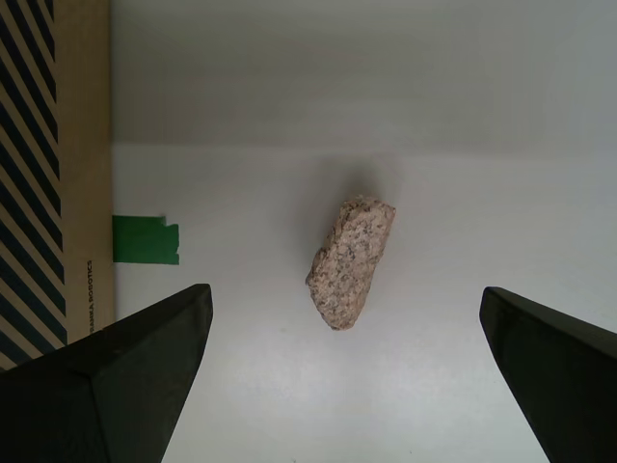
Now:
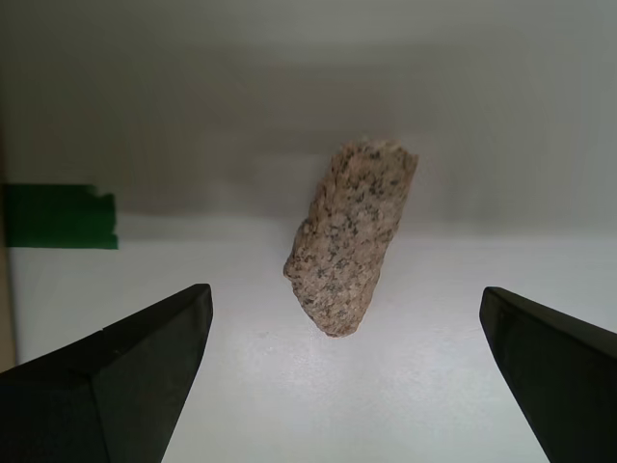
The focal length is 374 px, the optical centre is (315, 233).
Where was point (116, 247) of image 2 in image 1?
[178, 263]
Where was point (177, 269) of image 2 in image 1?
[218, 278]
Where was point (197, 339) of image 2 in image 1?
on the gripper
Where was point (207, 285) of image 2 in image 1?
on the gripper
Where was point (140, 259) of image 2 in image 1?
[191, 271]
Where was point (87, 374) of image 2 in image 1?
on the gripper
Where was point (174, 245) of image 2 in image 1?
[217, 261]
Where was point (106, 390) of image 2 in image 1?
on the gripper
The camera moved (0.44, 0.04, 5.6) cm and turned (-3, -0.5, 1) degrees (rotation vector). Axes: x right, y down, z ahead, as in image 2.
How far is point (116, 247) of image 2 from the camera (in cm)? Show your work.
Same point in image 1: (178, 263)
Lens distortion: small
With the camera's turn undone = (178, 263) rotated by (3, 0.5, -1) degrees = (182, 246)
Disparity in x = 182 − 116 = 66 px
Pixels from centre = 182 − 315 = -133 px
Depth = (focal length × move right − pixels from centre × move ahead) / disparity = (374 × 0.44 − (-133) × 5.6) / 66 = (164.56 − (-744.8)) / 66 = 909.36 / 66 = 13.8 cm
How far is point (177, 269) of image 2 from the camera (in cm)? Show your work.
Same point in image 1: (218, 278)
Lens distortion: small
With the camera's turn undone = (218, 278) rotated by (3, 0.5, -1) degrees = (223, 260)
Disparity in x = 223 − 177 = 46 px
Pixels from centre = 223 − 315 = -92 px
Depth = (focal length × move right − pixels from centre × move ahead) / disparity = (374 × 0.44 − (-92) × 5.6) / 46 = (164.56 − (-515.2)) / 46 = 679.76 / 46 = 14.8 cm
